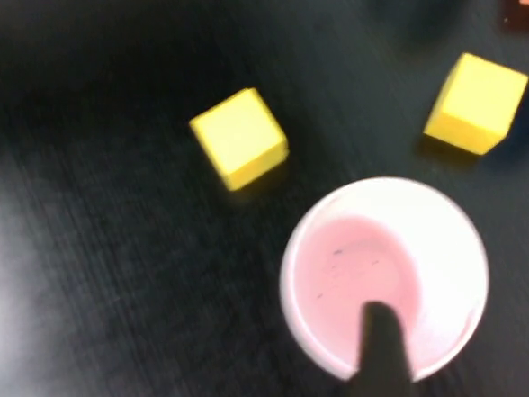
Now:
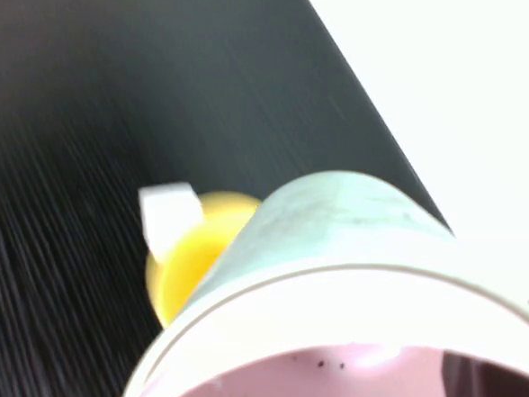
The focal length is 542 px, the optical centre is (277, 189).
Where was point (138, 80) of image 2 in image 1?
out of view
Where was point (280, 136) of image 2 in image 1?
out of view
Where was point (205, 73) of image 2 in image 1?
out of view
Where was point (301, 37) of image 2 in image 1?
out of view
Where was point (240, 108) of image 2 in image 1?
out of view
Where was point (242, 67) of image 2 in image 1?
out of view
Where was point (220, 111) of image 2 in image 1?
out of view
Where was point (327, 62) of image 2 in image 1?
out of view
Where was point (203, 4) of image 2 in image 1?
out of view
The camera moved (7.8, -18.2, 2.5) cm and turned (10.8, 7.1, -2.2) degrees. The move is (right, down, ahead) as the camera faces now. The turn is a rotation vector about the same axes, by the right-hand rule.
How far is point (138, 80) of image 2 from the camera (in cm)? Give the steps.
Match in image 1: out of view, so can't triangulate
Estimated depth ≈ 40.5 cm
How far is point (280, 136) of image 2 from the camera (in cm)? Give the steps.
Match in image 1: out of view, so can't triangulate
Estimated depth ≈ 40.2 cm
